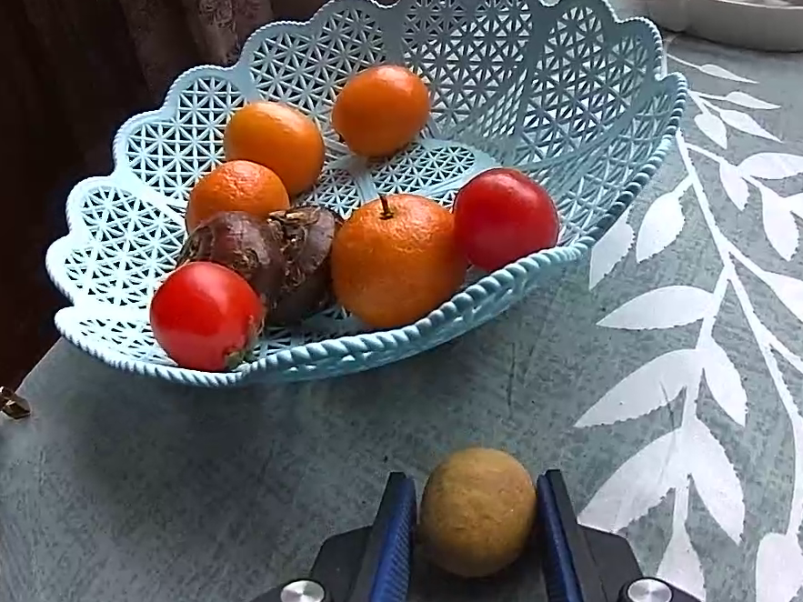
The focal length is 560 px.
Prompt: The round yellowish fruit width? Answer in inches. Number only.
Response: 0.9

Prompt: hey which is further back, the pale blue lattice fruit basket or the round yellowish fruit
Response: pale blue lattice fruit basket

